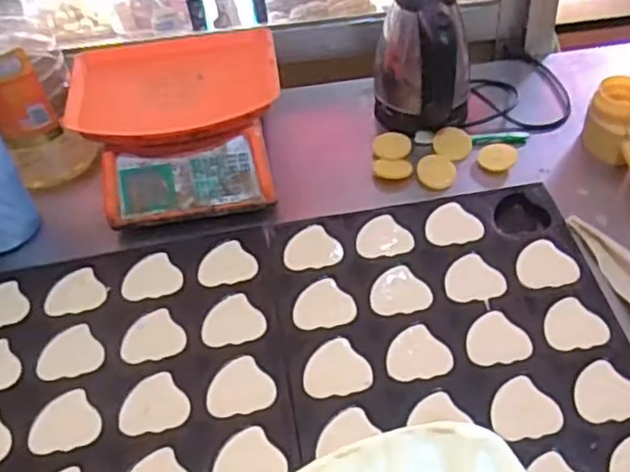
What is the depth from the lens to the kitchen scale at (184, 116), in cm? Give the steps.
Opposite edges: (67, 95), (280, 95)
Actual span parallel to the image plane: about 31.5 cm
Span in the image = 280 - 67 = 213 px
Focal length: about 680 px
Distance from the camera = focal length * actual span / span in the image = 680 * 31.5 / 213 = 100.6 cm
